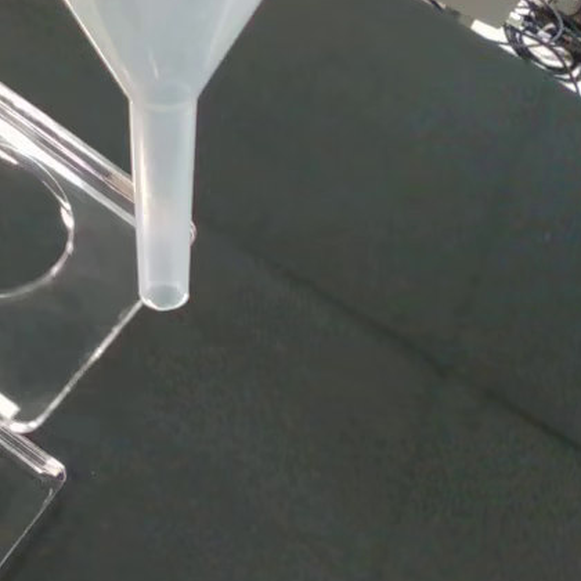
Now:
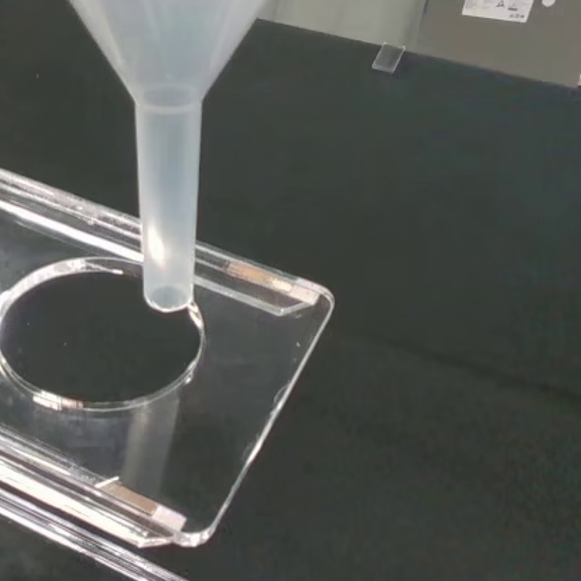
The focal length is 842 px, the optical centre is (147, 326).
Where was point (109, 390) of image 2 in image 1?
out of view
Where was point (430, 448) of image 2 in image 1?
[264, 356]
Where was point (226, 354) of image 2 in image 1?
[88, 264]
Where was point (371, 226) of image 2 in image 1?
[270, 133]
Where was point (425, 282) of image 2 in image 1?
[302, 201]
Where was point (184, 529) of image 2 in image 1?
[15, 417]
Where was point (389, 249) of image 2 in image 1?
[279, 161]
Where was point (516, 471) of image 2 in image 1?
[330, 390]
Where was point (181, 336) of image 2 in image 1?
[52, 237]
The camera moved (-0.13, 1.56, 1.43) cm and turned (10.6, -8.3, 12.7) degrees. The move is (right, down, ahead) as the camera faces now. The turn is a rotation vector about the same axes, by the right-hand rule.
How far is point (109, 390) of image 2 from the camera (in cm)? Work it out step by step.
Match in image 1: out of view, so can't triangulate
Depth ~ 17.2 cm
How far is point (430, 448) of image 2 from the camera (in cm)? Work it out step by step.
Match in image 1: (264, 356)
Lens distortion: small
With the camera's turn undone = (264, 356) rotated by (-10.6, 8.3, -12.7) degrees = (417, 475)
Shift in y = 475 - 448 = 27 px
Pixels from centre = 475 - 326 = 149 px
Depth = (focal length * move down - pixels from centre * move ahead) / shift = (842 * 1.56 - 149 * 1.43) / 27 = (1313.52 - 213.07) / 27 = 1100.45 / 27 = 40.8 cm
